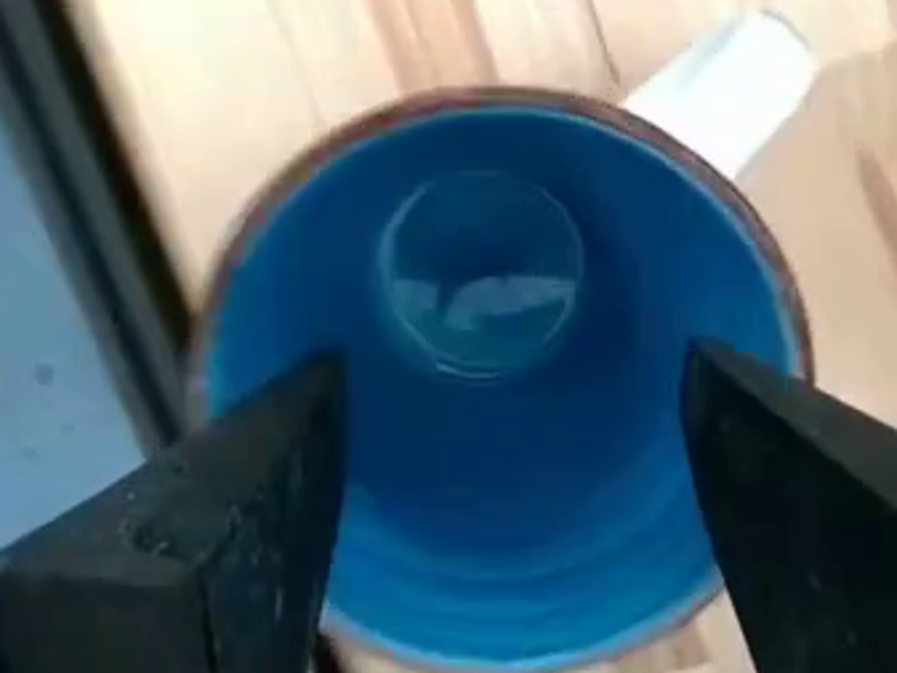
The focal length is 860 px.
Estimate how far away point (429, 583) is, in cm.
13.5
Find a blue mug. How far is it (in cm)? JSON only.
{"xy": [499, 243], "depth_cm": 18.3}
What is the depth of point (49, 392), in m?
1.096
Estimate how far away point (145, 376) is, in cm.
23.5
